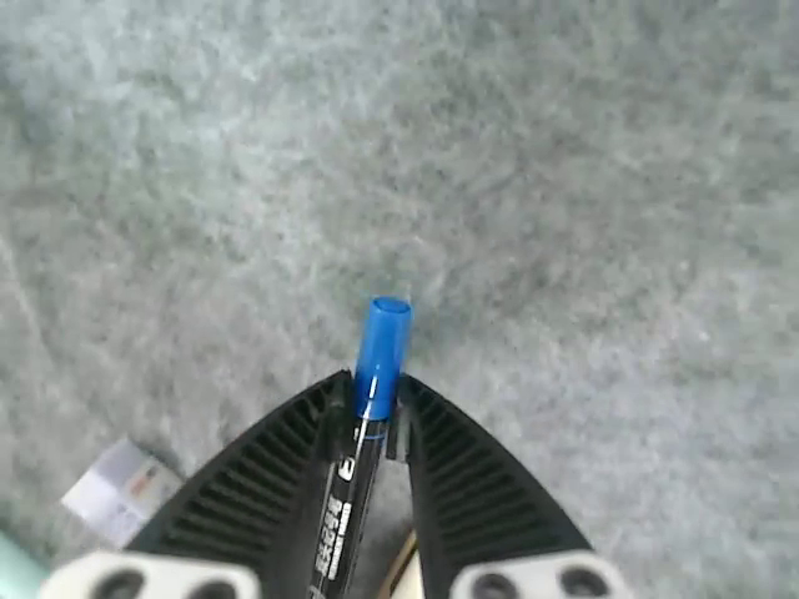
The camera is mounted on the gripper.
how long is the blue cap
[cm]
Roughly 2.7 centimeters.
Which object lies further away from the lens, the blue cap or the small pale block?
The small pale block is the more distant one.
